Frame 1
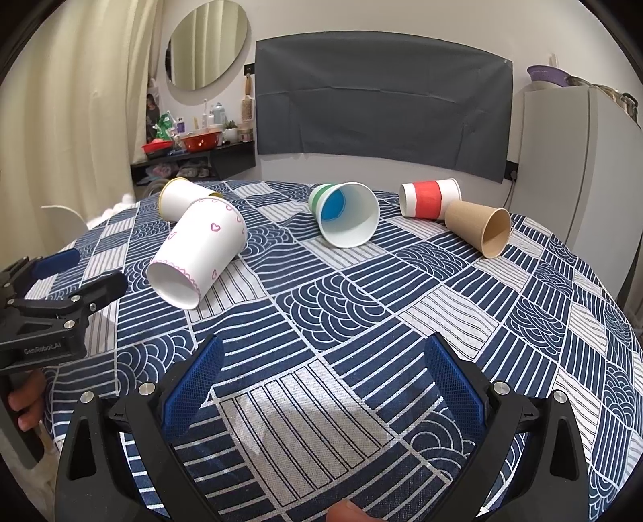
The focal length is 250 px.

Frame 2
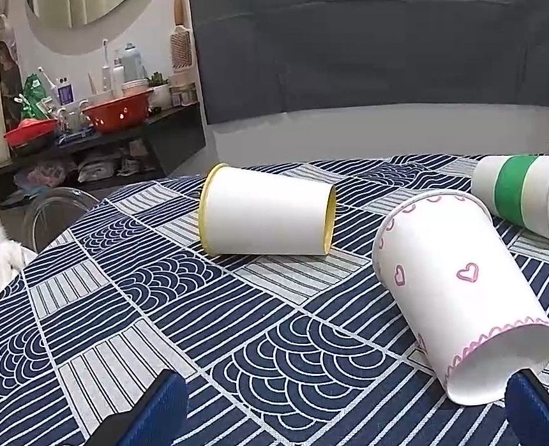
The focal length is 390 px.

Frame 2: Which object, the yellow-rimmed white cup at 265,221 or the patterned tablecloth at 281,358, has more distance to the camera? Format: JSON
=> {"result": "yellow-rimmed white cup"}
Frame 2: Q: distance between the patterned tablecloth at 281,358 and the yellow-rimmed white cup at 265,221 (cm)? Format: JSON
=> {"result_cm": 10.5}
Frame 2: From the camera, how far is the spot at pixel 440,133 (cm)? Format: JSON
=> {"result_cm": 102.1}
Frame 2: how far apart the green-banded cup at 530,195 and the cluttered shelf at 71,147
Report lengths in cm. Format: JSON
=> {"result_cm": 96.5}
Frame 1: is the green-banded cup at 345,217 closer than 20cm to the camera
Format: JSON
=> {"result": false}
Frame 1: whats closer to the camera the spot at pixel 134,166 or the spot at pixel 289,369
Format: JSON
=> {"result": "spot at pixel 289,369"}
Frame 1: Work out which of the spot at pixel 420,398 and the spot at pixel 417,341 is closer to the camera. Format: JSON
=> {"result": "spot at pixel 420,398"}
